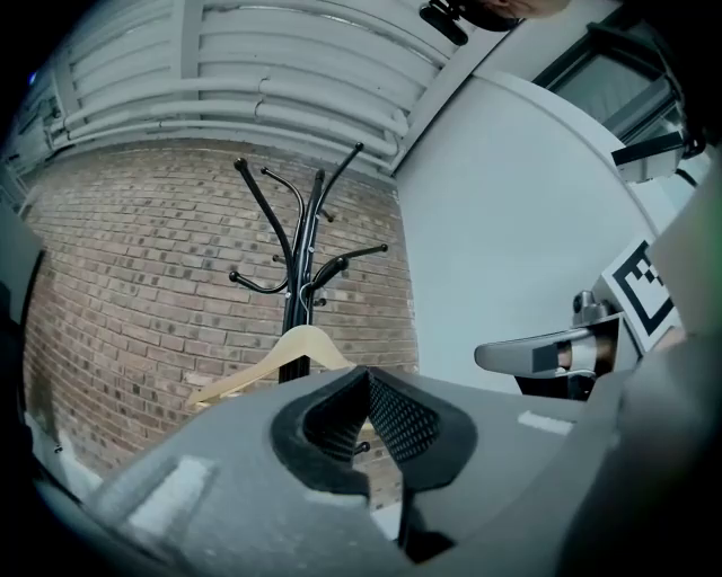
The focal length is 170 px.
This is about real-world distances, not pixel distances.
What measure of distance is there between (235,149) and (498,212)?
1533mm

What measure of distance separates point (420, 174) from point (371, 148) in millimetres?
377

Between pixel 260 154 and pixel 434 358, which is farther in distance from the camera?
pixel 260 154

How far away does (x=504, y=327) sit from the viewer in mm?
489

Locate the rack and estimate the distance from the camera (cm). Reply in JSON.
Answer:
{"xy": [299, 282], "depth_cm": 29.5}

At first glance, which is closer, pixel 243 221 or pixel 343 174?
pixel 243 221

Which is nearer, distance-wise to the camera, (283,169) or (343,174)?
(283,169)

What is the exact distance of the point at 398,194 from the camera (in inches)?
49.27

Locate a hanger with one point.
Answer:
(297, 344)

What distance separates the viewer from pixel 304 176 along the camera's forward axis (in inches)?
36.51

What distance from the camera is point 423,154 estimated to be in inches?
40.17

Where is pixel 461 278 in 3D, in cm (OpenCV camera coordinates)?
(43.4, -3.2, 68.9)

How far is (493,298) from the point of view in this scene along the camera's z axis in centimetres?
54.6

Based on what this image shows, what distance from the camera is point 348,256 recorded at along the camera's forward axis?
1.237ft

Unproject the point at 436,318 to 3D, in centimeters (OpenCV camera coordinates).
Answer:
(35.4, 15.8, 78.7)

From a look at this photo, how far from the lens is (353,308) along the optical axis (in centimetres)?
78.1

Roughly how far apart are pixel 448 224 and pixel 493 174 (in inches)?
12.74

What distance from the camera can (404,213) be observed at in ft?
3.753

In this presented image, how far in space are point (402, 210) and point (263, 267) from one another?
1.003 meters
